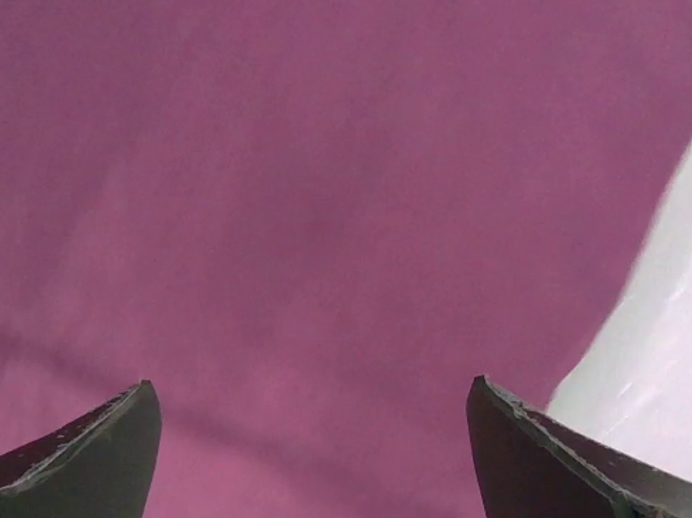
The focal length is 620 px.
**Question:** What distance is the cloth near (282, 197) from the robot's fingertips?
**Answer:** Estimated at 0.112 m.

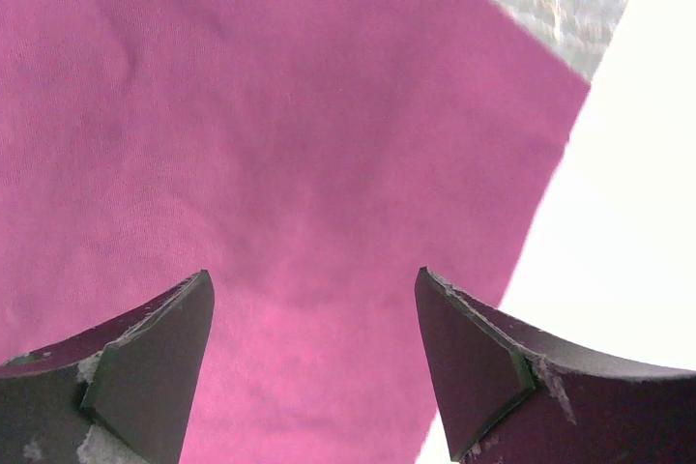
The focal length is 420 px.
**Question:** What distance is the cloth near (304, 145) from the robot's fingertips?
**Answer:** Estimated at 0.078 m.

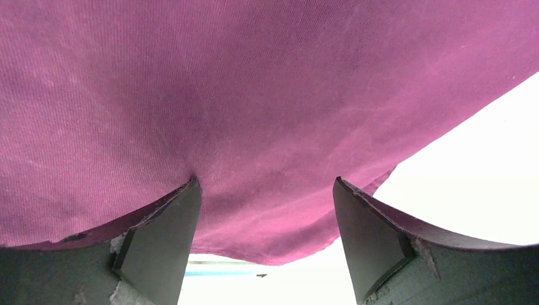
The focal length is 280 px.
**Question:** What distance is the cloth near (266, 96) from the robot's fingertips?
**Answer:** Estimated at 0.052 m.

